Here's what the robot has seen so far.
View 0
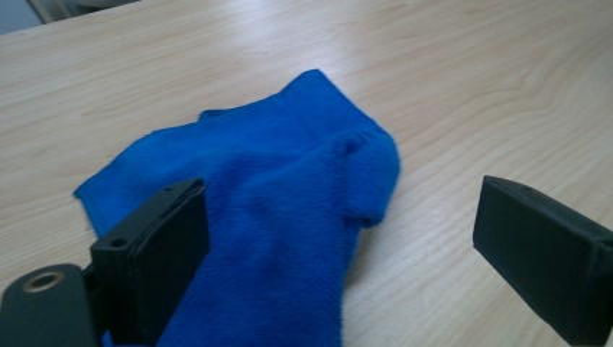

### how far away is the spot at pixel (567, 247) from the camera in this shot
approx. 6 cm

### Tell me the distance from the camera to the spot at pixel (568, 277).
approx. 6 cm

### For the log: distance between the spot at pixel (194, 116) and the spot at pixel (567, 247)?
approx. 22 cm

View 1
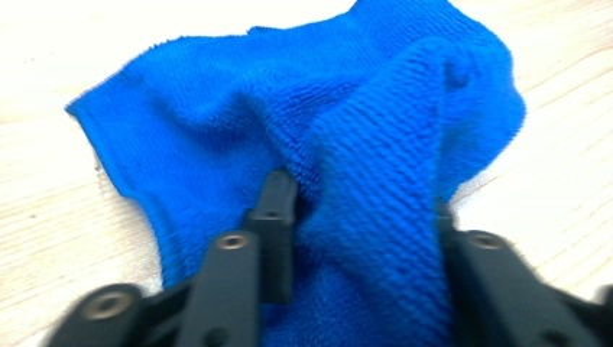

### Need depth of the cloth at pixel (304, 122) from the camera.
approx. 10 cm

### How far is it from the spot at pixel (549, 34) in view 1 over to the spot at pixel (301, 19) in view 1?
approx. 15 cm

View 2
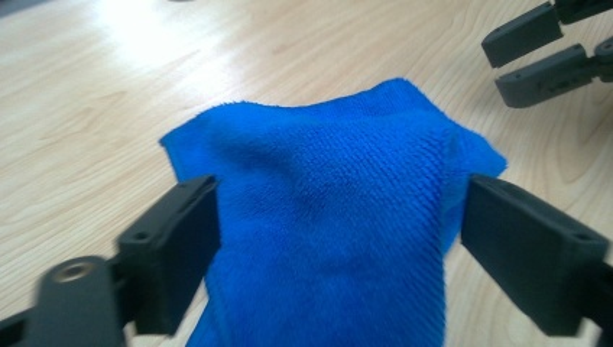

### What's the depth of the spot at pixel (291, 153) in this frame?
approx. 16 cm

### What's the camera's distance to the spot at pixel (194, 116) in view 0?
approx. 23 cm

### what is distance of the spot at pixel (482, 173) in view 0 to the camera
approx. 19 cm

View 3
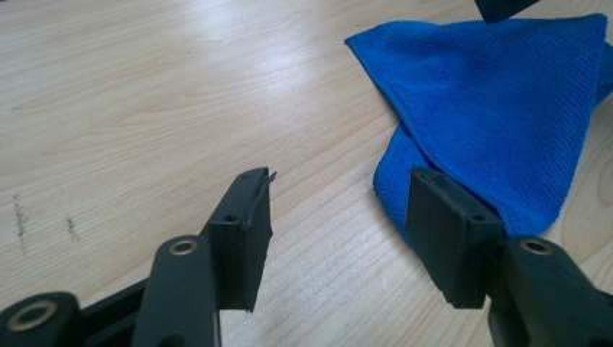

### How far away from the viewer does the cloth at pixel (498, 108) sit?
approx. 20 cm

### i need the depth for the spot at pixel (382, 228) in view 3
approx. 16 cm

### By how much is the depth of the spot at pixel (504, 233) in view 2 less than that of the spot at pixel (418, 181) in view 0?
11 cm

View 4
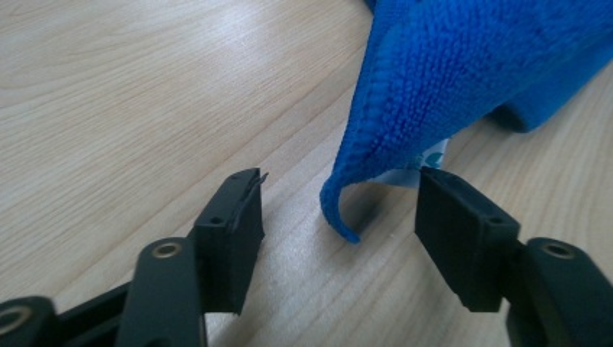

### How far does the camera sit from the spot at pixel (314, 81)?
approx. 15 cm

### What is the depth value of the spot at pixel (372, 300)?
approx. 10 cm

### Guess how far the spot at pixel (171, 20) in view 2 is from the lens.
approx. 29 cm

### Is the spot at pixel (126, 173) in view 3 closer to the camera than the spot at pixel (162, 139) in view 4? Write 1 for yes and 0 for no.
0

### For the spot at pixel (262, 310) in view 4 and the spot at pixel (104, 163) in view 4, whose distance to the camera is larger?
the spot at pixel (104, 163) in view 4

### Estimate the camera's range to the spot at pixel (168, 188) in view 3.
approx. 18 cm

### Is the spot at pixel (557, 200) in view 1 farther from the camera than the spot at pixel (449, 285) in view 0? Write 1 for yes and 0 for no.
0

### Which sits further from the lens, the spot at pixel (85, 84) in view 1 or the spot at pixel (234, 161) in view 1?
the spot at pixel (85, 84) in view 1

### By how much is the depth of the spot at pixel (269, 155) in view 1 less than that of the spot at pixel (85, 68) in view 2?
15 cm

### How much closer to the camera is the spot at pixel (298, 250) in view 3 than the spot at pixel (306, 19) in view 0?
17 cm

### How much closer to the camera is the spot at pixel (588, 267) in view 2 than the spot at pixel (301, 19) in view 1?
12 cm

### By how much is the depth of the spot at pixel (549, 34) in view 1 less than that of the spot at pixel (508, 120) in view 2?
3 cm

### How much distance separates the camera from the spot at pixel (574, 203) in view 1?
approx. 13 cm

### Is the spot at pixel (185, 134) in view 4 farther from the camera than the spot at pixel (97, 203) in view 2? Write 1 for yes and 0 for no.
0

